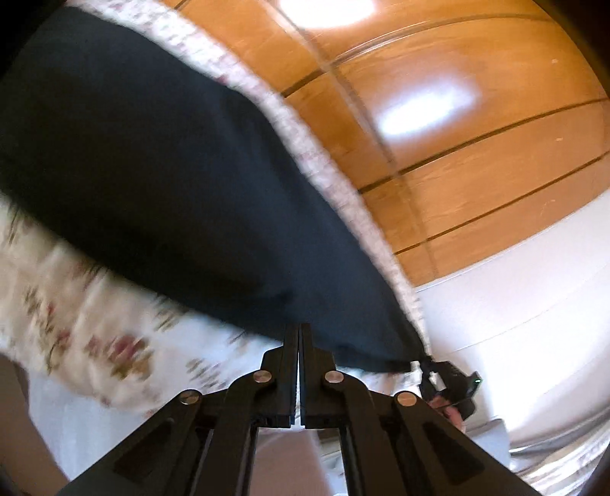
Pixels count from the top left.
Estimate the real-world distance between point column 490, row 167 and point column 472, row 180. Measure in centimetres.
About 9.4 centimetres.
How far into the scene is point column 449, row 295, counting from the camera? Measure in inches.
I'd estimate 41.6 inches.
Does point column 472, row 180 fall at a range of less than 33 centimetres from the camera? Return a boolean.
false
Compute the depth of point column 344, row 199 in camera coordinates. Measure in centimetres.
I'd estimate 49.6 centimetres.
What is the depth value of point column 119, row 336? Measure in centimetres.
Point column 119, row 336 sits about 8.8 centimetres away.
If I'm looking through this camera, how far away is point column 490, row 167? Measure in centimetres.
Estimated at 56.0 centimetres.
